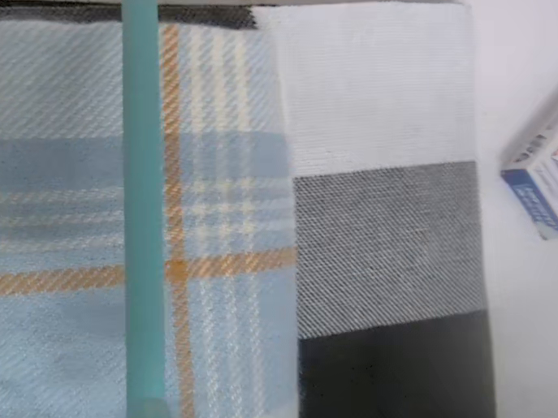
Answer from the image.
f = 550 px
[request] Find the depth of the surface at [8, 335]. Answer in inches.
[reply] Approx. 7.3 inches.
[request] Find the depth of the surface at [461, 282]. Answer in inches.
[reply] Approx. 12.5 inches.
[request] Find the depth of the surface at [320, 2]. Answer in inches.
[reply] Approx. 11.2 inches.
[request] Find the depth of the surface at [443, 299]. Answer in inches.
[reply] Approx. 12.3 inches.
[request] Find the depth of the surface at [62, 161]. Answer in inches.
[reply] Approx. 7.6 inches.
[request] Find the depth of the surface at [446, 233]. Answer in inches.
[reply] Approx. 12.4 inches.
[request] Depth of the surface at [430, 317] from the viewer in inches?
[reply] Approx. 12.0 inches.
